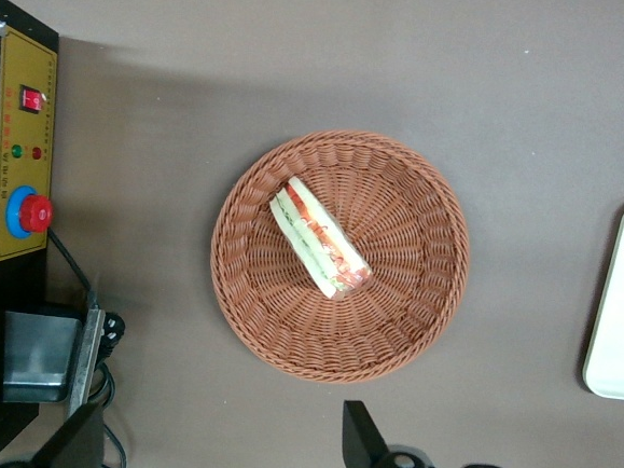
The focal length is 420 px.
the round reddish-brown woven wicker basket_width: 29.0 cm
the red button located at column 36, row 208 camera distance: 45.8 cm
